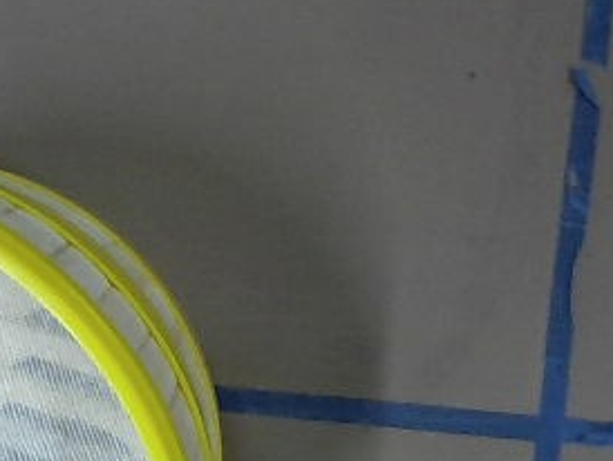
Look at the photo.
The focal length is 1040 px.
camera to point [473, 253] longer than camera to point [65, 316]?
yes
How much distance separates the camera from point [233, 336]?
about 15.2 inches
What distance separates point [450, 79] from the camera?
about 15.1 inches
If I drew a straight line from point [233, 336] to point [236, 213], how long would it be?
about 1.8 inches
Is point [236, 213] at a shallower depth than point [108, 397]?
no
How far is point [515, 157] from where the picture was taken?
about 15.2 inches
